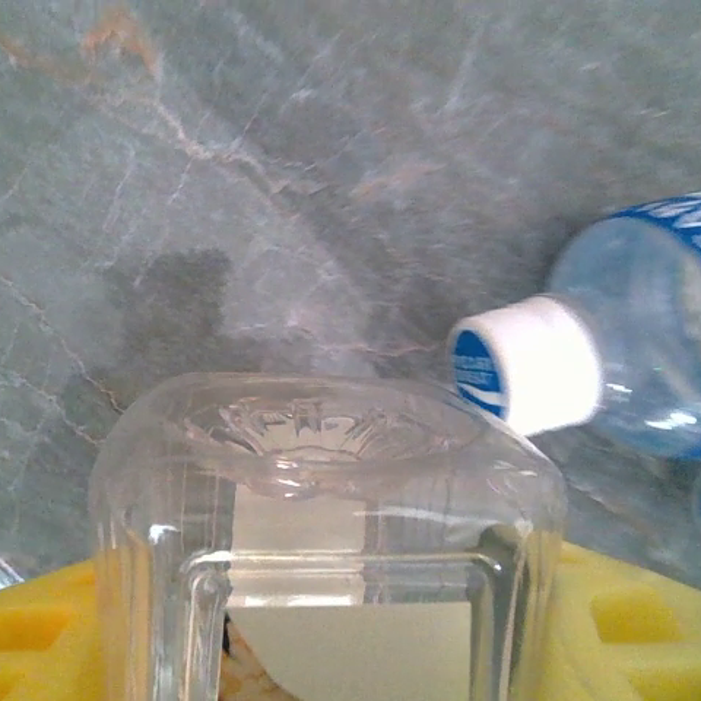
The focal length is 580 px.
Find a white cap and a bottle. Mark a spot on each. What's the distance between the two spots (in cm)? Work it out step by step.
White cap: at (526, 364), depth ≈ 12.3 cm
Bottle: at (649, 343), depth ≈ 12.6 cm
Offset across the image ≈ 2.9 cm
Depth offset = 12.6 - 12.3 = 0.3 cm
Total distance = √(offset across the image² + depth offset²) = √(2.9² + 0.3²) = 2.9 cm
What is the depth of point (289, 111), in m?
0.15
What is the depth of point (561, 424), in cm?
13.1
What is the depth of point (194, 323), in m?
0.15
